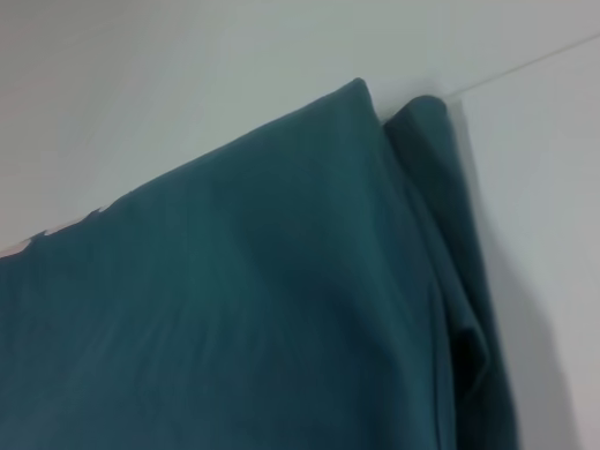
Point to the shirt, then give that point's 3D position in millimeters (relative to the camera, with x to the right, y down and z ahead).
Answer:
[233,335], at (-29, 49, 310)

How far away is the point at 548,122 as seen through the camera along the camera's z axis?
295mm

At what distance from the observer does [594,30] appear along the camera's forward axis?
1.027 ft

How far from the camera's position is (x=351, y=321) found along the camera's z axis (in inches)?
11.07

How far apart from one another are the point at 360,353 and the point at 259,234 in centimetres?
9.4

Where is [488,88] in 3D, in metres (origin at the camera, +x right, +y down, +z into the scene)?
(0.087, -0.063, 0.325)

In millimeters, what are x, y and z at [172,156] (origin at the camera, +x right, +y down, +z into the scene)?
(-79, -43, 432)

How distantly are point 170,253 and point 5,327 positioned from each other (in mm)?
120

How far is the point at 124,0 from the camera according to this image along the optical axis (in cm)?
64.4

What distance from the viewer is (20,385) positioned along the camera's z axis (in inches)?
14.53

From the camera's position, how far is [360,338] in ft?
0.898

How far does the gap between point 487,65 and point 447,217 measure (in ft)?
0.304

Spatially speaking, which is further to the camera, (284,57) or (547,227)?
(284,57)

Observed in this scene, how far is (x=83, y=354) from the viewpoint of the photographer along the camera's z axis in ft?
1.172

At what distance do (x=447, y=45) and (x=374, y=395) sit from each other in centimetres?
19.2

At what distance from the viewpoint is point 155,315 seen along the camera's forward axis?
0.345 meters

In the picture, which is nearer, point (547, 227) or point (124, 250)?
point (547, 227)

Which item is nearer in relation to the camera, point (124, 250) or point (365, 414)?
point (365, 414)
